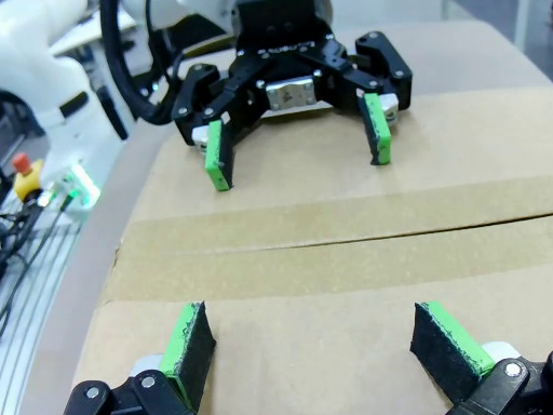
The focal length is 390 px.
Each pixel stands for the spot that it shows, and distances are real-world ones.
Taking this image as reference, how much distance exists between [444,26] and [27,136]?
3.368 meters

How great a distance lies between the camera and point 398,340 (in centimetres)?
12.6

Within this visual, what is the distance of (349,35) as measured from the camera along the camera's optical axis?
64.2cm

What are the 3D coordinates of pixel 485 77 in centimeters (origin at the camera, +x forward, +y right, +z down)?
(45.9, 27.9, -17.8)

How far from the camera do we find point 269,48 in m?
0.271

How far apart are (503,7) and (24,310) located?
3.751 metres

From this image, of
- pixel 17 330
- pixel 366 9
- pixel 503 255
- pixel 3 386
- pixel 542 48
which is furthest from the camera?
pixel 366 9

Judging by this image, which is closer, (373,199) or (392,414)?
(392,414)

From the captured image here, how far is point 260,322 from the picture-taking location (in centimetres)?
14.4

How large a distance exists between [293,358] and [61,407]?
24.2cm

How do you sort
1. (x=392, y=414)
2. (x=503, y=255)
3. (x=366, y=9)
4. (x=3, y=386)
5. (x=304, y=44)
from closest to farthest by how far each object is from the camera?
1. (x=392, y=414)
2. (x=503, y=255)
3. (x=304, y=44)
4. (x=3, y=386)
5. (x=366, y=9)

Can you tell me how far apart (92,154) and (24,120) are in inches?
116.88

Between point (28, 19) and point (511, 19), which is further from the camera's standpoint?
point (511, 19)

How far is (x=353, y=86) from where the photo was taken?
0.812ft

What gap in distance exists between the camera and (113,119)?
1846mm

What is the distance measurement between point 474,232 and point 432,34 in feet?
1.867

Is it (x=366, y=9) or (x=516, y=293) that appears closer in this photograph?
(x=516, y=293)

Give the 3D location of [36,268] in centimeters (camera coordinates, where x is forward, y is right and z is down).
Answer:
(58.3, -41.3, 10.2)

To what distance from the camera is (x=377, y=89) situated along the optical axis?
240 mm

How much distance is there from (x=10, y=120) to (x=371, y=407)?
3635mm

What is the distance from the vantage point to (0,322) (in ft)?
1.686

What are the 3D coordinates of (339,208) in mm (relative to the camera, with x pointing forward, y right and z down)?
(179, 29, 0)

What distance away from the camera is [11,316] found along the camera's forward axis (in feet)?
1.704
